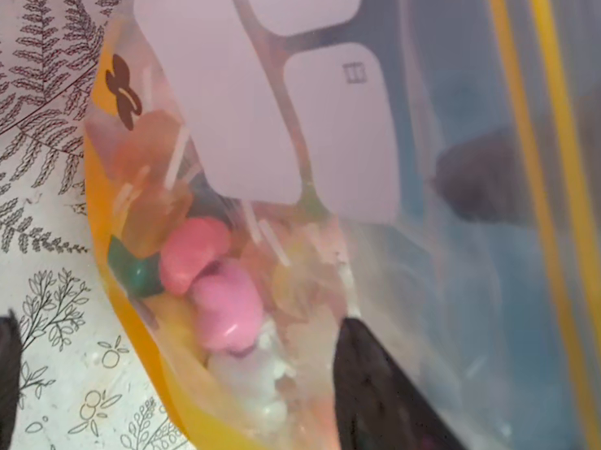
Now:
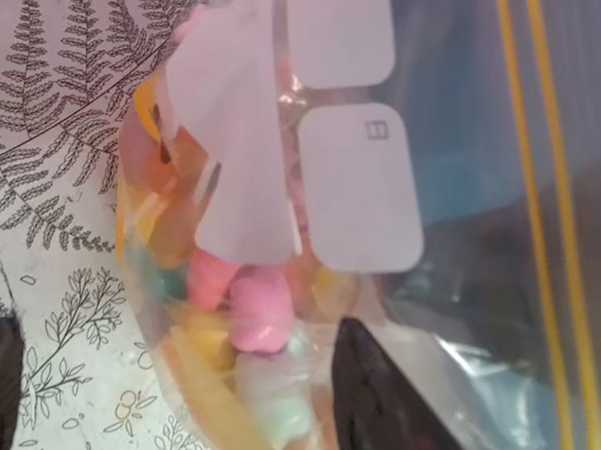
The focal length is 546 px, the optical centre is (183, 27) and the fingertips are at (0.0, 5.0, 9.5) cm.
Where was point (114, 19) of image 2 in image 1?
[70, 17]
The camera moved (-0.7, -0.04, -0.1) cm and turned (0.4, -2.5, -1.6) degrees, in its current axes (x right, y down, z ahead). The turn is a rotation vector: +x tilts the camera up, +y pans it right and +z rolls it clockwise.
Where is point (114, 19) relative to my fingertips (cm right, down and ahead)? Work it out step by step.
In image 1: (70, 17)
Lens distortion: small
Corrected for the turn = (70, 17) rotated by (-0.4, 2.5, 1.6) degrees = (95, 18)
Disparity in x = 95 − 114 = -19 px
Pixels from centre = 95 − 183 = -88 px
Depth = (focal length × move right − pixels from centre × move ahead) / disparity = (546 × (-0.7) − (-88) × (-0.1)) / (-19) = (-382.2 − 8.8) / (-19) = -391 / (-19) = 20.6 cm
Right of the camera = (x − centre x) × depth / focal length = (114 − 183) × 20.6 / 546 = -2.6 cm
Down from the camera = (y − centre y) × depth / focal length = (19 − 27) × 20.6 / 546 = -0.3 cm
From the fingertips = (right, down, depth) − fingertips = (-2.6, -0.3, 20.6) − (0.0, 5.0, 9.5) = (-2.6, -5.3, 11.1) cm
Between the fingers? no
